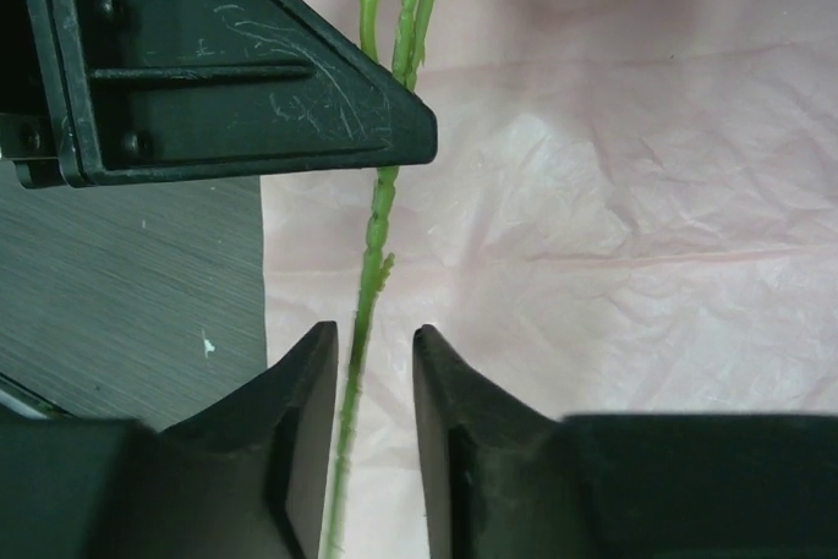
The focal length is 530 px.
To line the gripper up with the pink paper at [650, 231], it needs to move 17 cm to the right.
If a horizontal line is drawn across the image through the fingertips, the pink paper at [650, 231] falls above it.
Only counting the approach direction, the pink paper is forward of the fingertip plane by 15 cm.
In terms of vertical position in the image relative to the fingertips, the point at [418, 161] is further up.
